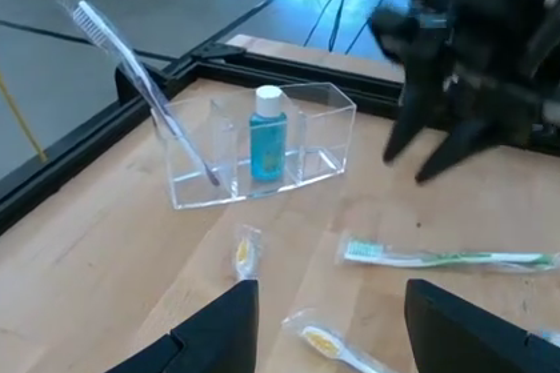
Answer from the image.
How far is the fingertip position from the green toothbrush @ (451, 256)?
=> Approximately 29 centimeters
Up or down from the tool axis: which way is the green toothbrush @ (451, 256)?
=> Down
